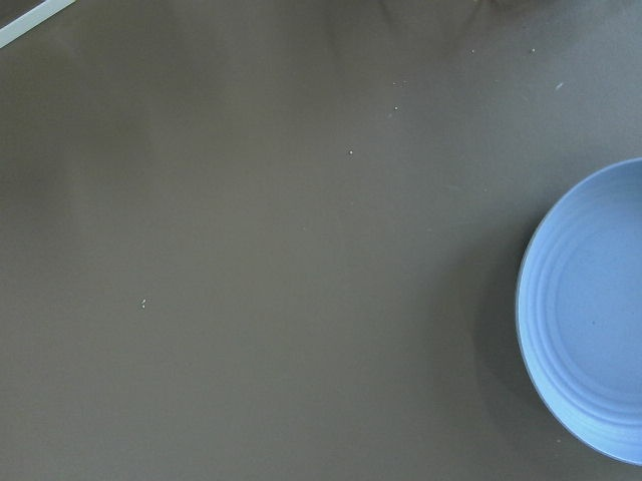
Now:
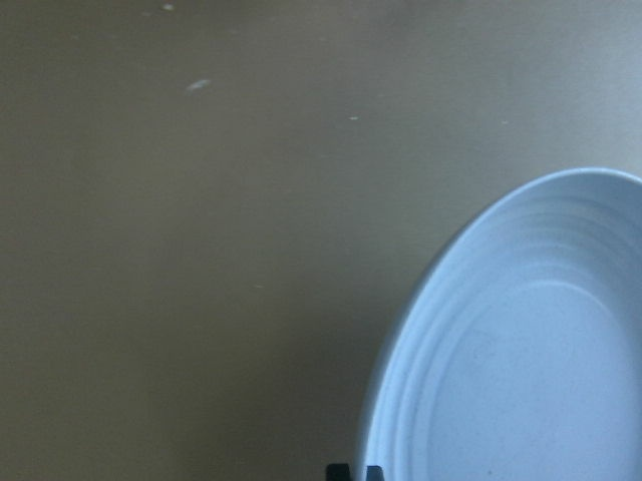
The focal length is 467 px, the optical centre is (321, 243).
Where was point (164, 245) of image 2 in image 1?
[567, 175]
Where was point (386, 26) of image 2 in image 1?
out of view
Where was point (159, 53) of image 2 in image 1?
[541, 76]
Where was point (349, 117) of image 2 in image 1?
out of view
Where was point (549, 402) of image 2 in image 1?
out of view
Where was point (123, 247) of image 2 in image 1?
[549, 180]
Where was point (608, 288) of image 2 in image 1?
out of view
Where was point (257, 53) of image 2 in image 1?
[587, 60]
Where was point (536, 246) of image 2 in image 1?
out of view
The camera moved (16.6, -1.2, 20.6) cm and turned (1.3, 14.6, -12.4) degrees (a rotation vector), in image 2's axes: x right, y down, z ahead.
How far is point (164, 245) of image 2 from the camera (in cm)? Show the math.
Same point in image 1: (567, 175)
Lens distortion: small
Corrected for the turn = (567, 175) rotated by (-1.3, -14.6, 12.4) degrees = (437, 229)
Shift in x = 437 - 164 = 273 px
Pixels from centre = 437 - 321 = 116 px
Depth = (focal length × move right - pixels from centre × move ahead) / shift = (467 × 16.6 - 116 × 20.6) / 273 = (7752.2 - 2389.6) / 273 = 5362.6 / 273 = 19.6 cm
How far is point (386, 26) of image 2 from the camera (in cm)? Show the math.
Same point in image 1: out of view, so can't triangulate
Estimated depth ≈ 23.3 cm
